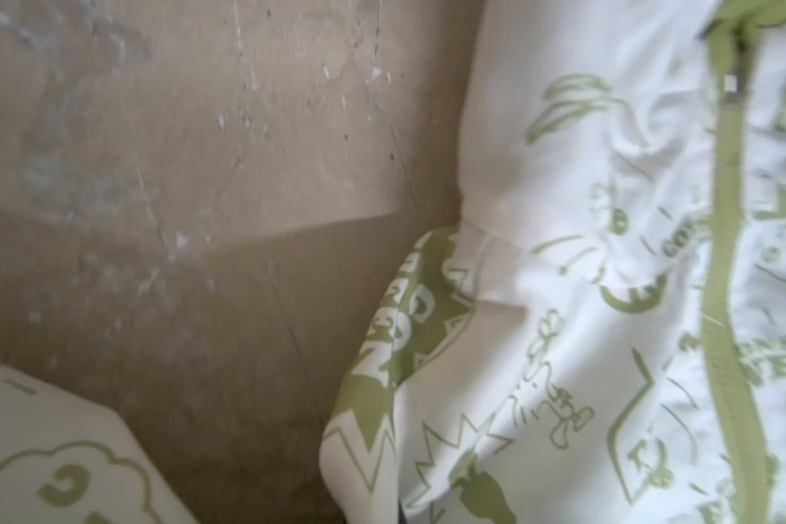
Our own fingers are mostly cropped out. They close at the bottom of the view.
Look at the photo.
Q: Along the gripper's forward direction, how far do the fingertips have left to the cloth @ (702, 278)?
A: Roughly 5.8 cm.
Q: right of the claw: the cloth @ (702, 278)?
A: yes
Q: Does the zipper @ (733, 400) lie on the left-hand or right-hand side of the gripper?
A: Right, that's it.
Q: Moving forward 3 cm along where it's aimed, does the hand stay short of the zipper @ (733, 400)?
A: yes
